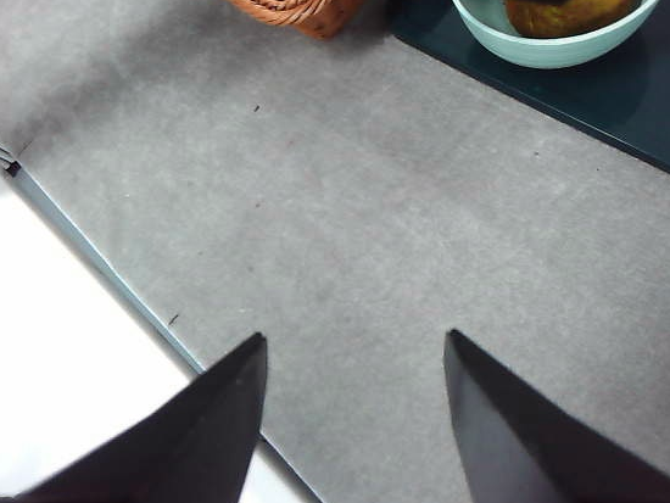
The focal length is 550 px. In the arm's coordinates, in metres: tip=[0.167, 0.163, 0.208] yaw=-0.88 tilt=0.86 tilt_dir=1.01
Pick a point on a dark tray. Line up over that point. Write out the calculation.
Dark tray: at (655, 98)
Where the gripper would land: (475, 422)
Error right in the picture ≈ 0.115 m
Error up in the picture ≈ 0.169 m
Picture right, in the arm's axes = (cos(yaw), sin(yaw)) = (cos(-0.88), sin(-0.88)) = (0.637, -0.771)
Picture up, in the arm's axes = (-sin(yaw), cos(yaw)) = (0.771, 0.637)
Move = error right × picture right + error up × picture up = 0.115 × (0.637, -0.771) + 0.169 × (0.771, 0.637) = (0.204, 0.019) m
Target = tip + move = (0.167, 0.163) + (0.204, 0.019) = (0.371, 0.182) m
Length of the move = √(0.204² + 0.019²) = 0.205 m
Already lined up (within 0.02 m)? 0.205 ≥ 0.02, so no
